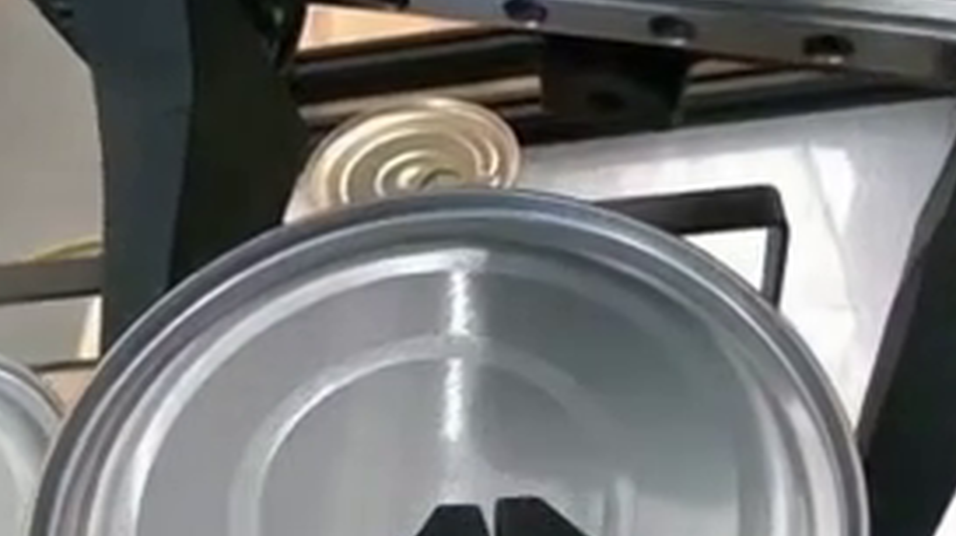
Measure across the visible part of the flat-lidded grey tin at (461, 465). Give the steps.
True size ≈ 9.0 cm
Edge pixels: (32, 527), (839, 412)
Size in the image = √((839 - 32)² + (527 - 412)²) = 815 px
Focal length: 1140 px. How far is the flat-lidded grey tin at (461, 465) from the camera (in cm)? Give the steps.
Distance from the camera = focal length × true size / size in the image = 1140 × 9.0 / 815 = 12.6 cm
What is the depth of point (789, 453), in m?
0.123
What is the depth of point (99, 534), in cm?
12.6
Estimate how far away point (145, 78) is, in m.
0.122
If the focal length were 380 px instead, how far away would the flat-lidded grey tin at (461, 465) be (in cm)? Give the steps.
Distance from the camera = focal length × true size / size in the image = 380 × 9.0 / 815 = 4.2 cm
